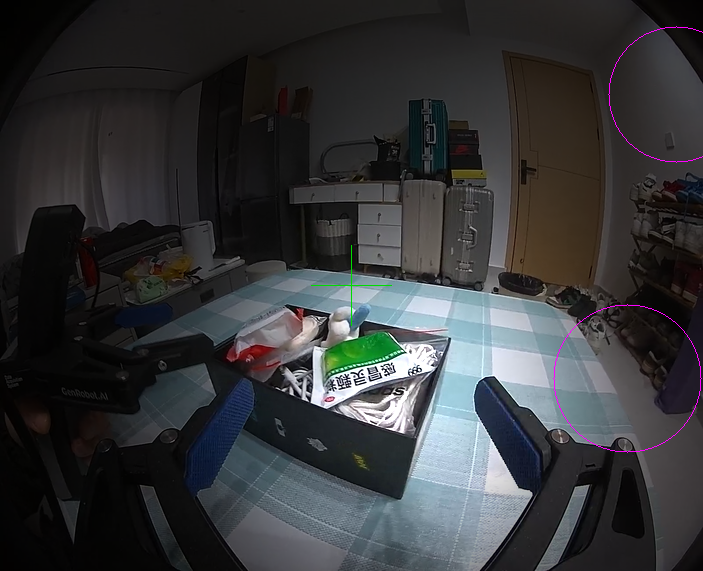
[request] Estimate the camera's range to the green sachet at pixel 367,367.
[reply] around 18.0cm
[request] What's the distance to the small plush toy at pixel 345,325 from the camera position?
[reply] around 21.9cm
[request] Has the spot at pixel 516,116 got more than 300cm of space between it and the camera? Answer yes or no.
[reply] no
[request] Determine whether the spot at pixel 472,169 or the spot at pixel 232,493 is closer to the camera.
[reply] the spot at pixel 232,493
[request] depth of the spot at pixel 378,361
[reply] around 18.3cm
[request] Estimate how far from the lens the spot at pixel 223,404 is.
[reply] around 8.0cm
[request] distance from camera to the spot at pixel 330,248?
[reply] around 216.0cm
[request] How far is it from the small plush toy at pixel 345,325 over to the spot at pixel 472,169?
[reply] around 192.9cm
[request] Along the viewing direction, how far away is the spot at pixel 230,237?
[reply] around 256.7cm
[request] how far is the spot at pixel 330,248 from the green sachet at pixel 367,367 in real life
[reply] around 206.1cm
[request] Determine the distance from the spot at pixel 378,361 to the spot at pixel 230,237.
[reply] around 288.6cm
